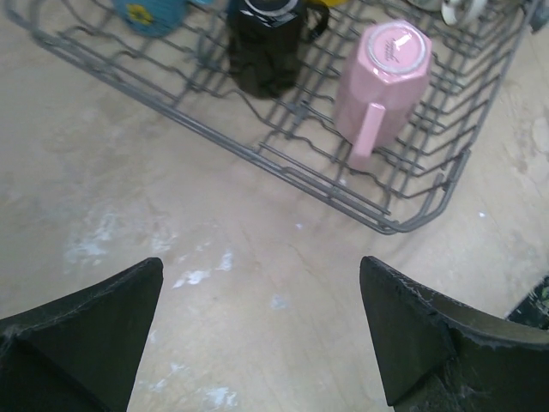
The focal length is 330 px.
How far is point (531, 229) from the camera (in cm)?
38.1
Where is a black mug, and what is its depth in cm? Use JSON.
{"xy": [269, 32], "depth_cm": 28.4}
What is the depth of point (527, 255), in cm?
37.6
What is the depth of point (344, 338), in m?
0.353
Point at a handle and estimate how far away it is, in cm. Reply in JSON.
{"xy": [363, 148], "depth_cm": 30.9}
